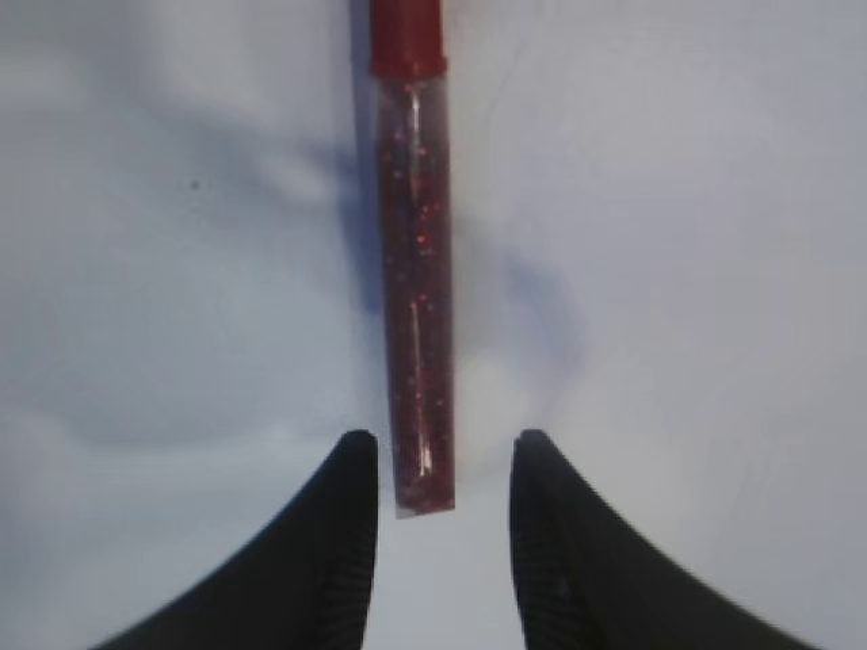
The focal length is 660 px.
**Say whether the glue seen at column 413, row 270 is less than 81 mm from the pincer tips. (Y/N)**
Y

